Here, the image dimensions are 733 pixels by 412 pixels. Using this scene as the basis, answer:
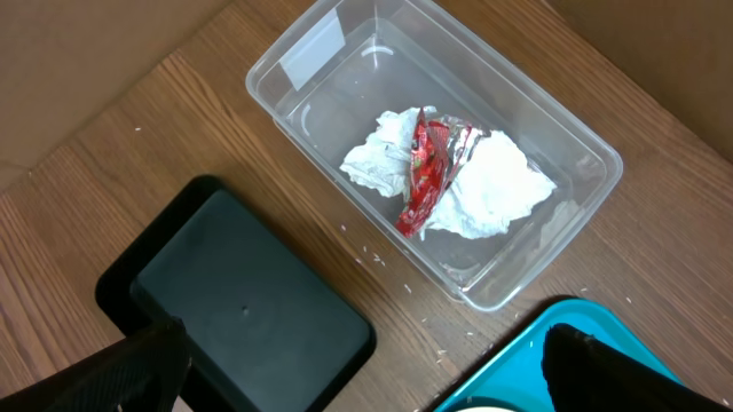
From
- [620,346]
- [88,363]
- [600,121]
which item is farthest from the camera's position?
[600,121]

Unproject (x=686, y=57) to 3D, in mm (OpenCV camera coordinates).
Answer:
(325, -153, 376)

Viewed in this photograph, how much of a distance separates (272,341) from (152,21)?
1.307 feet

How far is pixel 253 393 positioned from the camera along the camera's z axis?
1.332 feet

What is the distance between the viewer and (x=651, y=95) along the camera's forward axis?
43.5 cm

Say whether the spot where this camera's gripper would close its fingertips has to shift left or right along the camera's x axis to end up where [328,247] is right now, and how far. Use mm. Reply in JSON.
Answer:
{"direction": "left", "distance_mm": 45}

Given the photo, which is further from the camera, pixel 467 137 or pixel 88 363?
pixel 467 137

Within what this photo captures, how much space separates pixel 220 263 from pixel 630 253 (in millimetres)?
461

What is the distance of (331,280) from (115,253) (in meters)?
0.266

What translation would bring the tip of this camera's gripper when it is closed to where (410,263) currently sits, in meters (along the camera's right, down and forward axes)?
(0.049, 0.030, 0.325)

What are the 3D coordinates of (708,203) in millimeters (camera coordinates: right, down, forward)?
(379, -4, 410)

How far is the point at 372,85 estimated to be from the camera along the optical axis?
0.456m

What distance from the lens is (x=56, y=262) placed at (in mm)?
449

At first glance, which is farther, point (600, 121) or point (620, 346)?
point (600, 121)

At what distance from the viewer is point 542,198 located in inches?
16.00

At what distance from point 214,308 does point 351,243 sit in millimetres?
173

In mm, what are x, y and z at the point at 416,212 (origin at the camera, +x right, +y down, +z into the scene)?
(48, 5, 369)

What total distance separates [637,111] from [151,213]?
59.2 cm

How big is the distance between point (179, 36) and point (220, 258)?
0.291 metres

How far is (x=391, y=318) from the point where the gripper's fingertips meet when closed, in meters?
0.330

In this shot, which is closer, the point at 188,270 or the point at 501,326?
the point at 501,326

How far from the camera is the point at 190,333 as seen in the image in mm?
421

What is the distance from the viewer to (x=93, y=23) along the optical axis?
0.392 meters

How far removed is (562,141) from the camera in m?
0.360

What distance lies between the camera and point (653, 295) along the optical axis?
1.304ft

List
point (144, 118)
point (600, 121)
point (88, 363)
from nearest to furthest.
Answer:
1. point (88, 363)
2. point (600, 121)
3. point (144, 118)

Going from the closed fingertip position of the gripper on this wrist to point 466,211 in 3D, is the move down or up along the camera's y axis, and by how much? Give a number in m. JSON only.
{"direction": "up", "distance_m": 0.029}
